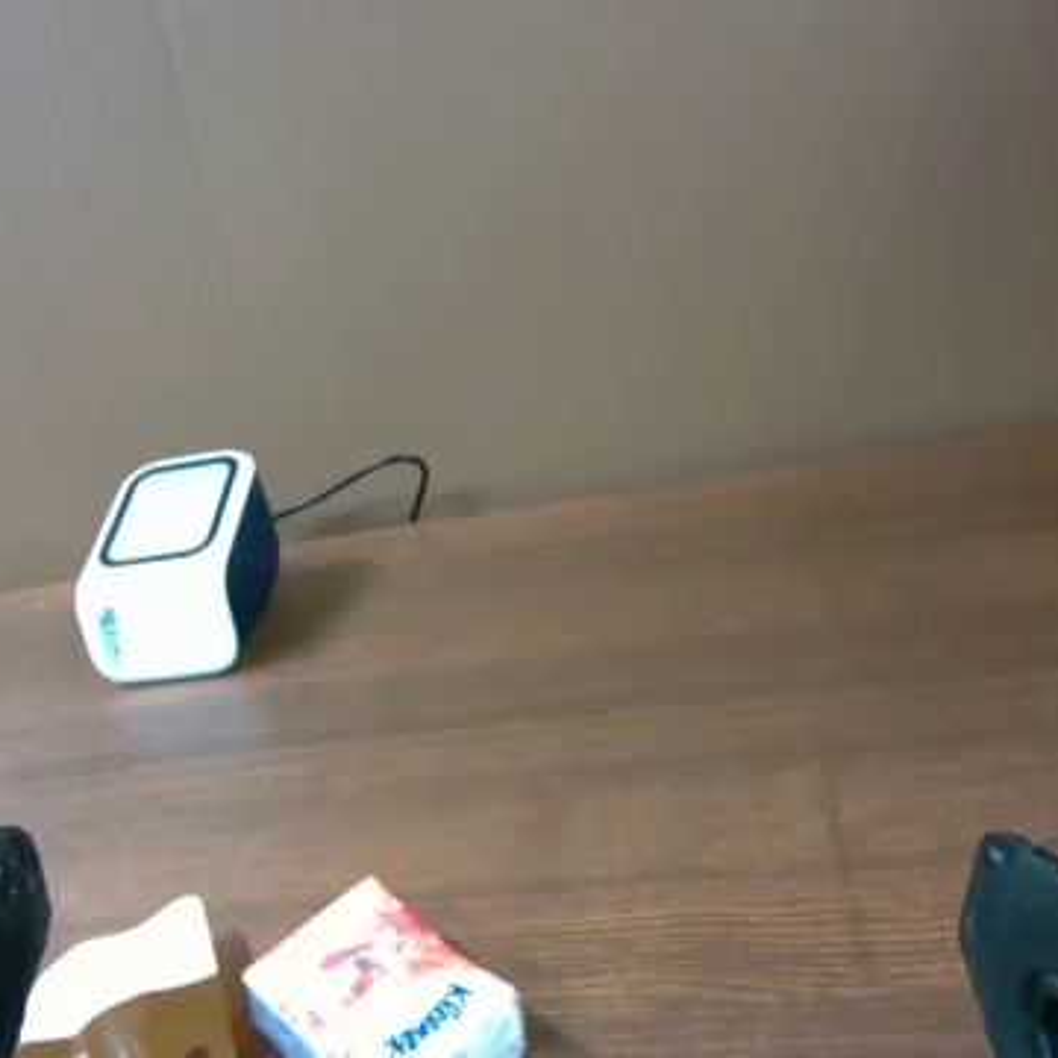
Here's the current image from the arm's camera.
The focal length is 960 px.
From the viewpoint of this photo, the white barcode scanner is 0.503 m away.
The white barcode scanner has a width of 0.108 m.
